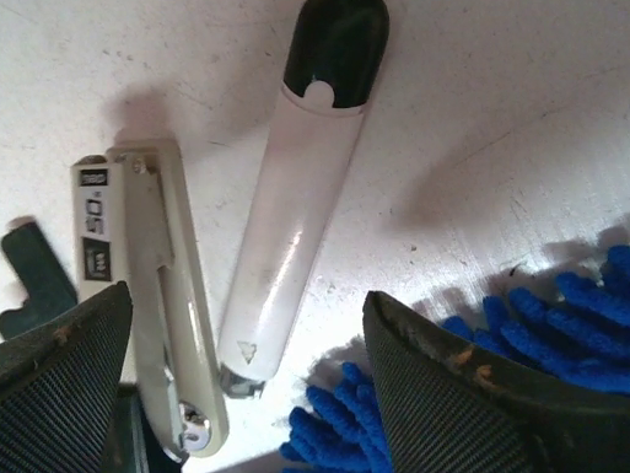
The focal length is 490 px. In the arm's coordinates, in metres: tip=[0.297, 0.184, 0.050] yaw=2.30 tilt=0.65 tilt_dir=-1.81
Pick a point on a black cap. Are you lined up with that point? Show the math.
Black cap: pixel (338, 41)
Where the gripper would land if lowered straight down: (281, 265)
Gap right in the picture ~ 0.016 m
Gap up in the picture ~ 0.074 m
Picture right, in the arm's axes = (cos(yaw), sin(yaw)) = (cos(2.30), sin(2.30)) = (-0.666, 0.746)
Picture up, in the arm's axes = (-sin(yaw), cos(yaw)) = (-0.746, -0.666)
Move = gap right * picture right + gap up * picture up = 0.016 * (-0.666, 0.746) + 0.074 * (-0.746, -0.666) = (-0.066, -0.037) m
New position = tip + move = (0.297, 0.184) + (-0.066, -0.037) = (0.231, 0.147) m
Distance to move = sqrt((-0.066)**2 + (-0.037)**2) = 0.076 m
Lined up (within 0.02 m)? 0.076 >= 0.02, so no
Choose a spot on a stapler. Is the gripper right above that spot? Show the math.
Stapler: pixel (150, 299)
Where the gripper would land if lowered straight down: (281, 265)
Gap right in the picture ~ -0.045 m
Gap up in the picture ~ -0.016 m
Picture right, in the arm's axes = (cos(yaw), sin(yaw)) = (cos(2.30), sin(2.30)) = (-0.666, 0.746)
Picture up, in the arm's axes = (-sin(yaw), cos(yaw)) = (-0.746, -0.666)
Move = gap right * picture right + gap up * picture up = -0.045 * (-0.666, 0.746) + (-0.016) * (-0.746, -0.666) = (0.042, -0.023) m
New position = tip + move = (0.297, 0.184) + (0.042, -0.023) = (0.339, 0.161) m
Distance to move = sqrt(0.042**2 + (-0.023)**2) = 0.048 m
Lined up (within 0.02 m)? 0.048 >= 0.02, so no
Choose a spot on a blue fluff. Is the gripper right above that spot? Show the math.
Blue fluff: pixel (549, 323)
Where the gripper would land if lowered straight down: (281, 265)
Gap right in the picture ~ 0.086 m
Gap up in the picture ~ -0.004 m
Picture right, in the arm's axes = (cos(yaw), sin(yaw)) = (cos(2.30), sin(2.30)) = (-0.666, 0.746)
Picture up, in the arm's axes = (-sin(yaw), cos(yaw)) = (-0.746, -0.666)
Move = gap right * picture right + gap up * picture up = 0.086 * (-0.666, 0.746) + (-0.004) * (-0.746, -0.666) = (-0.054, 0.067) m
New position = tip + move = (0.297, 0.184) + (-0.054, 0.067) = (0.243, 0.251) m
Distance to move = sqrt((-0.054)**2 + 0.067**2) = 0.086 m
Lined up (within 0.02 m)? 0.086 >= 0.02, so no
